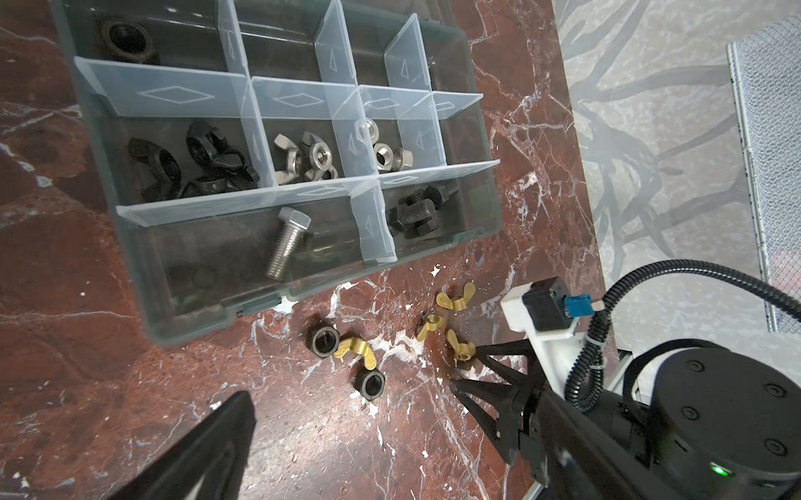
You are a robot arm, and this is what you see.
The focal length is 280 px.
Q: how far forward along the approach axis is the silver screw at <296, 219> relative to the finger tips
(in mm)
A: 133
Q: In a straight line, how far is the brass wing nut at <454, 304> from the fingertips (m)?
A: 0.223
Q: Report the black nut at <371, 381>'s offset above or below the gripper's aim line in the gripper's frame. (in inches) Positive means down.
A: 4.8
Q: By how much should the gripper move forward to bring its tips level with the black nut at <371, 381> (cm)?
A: 11.3
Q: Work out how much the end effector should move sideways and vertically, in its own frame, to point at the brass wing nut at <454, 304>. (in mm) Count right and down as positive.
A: (64, 102)
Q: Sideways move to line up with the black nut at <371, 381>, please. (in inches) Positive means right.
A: -0.9
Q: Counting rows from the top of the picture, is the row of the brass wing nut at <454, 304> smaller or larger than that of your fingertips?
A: smaller
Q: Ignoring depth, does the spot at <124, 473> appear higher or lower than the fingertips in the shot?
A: lower
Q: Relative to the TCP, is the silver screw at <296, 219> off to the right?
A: no
